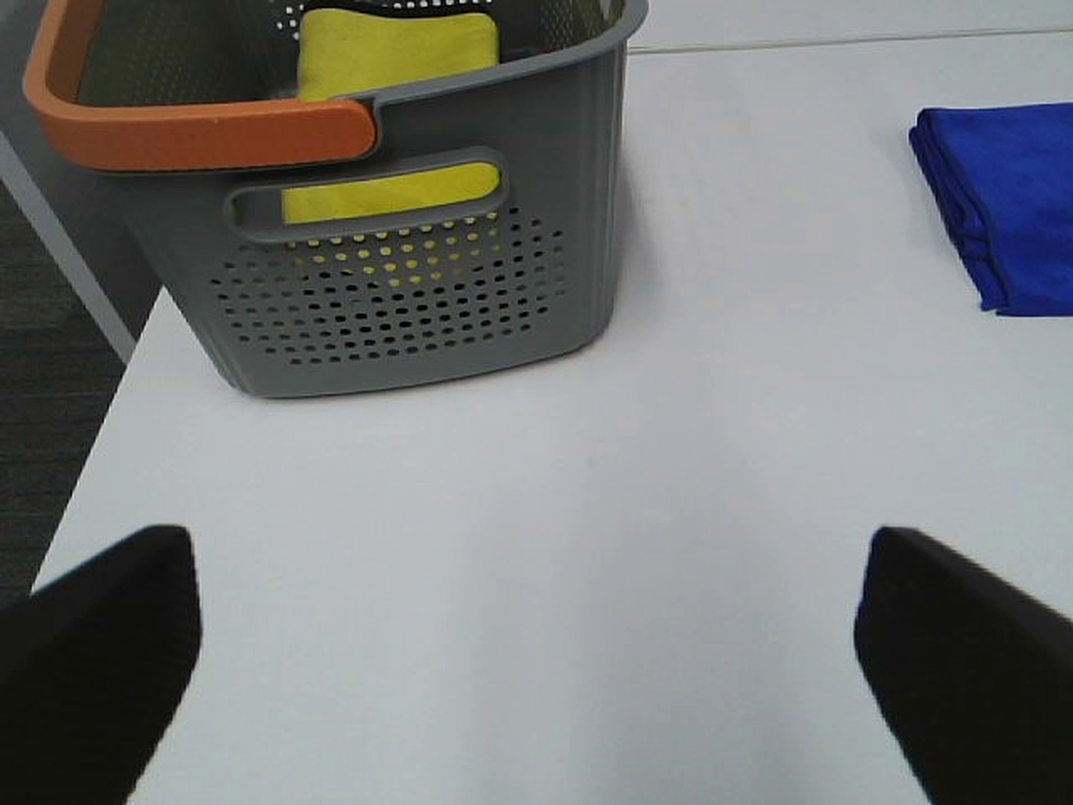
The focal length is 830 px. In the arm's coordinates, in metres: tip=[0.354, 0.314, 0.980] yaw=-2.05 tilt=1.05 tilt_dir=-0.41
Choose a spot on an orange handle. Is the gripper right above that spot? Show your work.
Orange handle: at (193, 126)
Where the gripper would land: below the image
Gap right in the image ≈ -0.131 m
Gap up in the image ≈ 0.214 m
Image right, in the arm's axes = (cos(yaw), sin(yaw)) = (cos(-2.05), sin(-2.05)) = (-0.461, -0.887)
Image up, in the arm's axes = (-sin(yaw), cos(yaw)) = (0.887, -0.461)
Move = gap right × image right + gap up × image up = -0.131 × (-0.461, -0.887) + 0.214 × (0.887, -0.461) = (0.250, 0.018) m
Goal = tip + move = (0.354, 0.314) + (0.250, 0.018) = (0.604, 0.332) m
Distance to move = √(0.250² + 0.018²) = 0.251 m
Lined up (within 0.02 m)? 0.251 ≥ 0.02, so no
